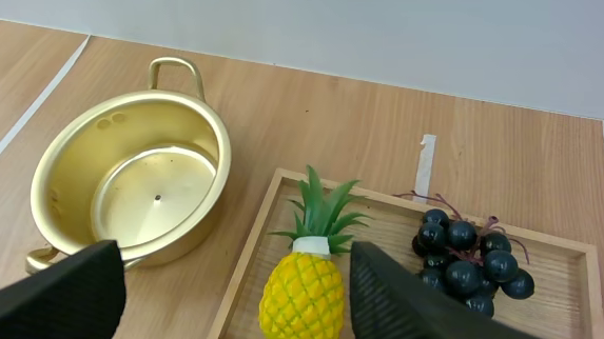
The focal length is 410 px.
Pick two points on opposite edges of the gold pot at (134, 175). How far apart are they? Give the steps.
Physical size ≈ 16.5 cm
Opposite edges: (37, 169), (229, 158)
Size in pixels = √((229 − 37)² + (169 − 158)²) = 192 px
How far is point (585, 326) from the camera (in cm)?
28.7
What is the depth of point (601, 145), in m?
0.385
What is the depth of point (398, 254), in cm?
33.7
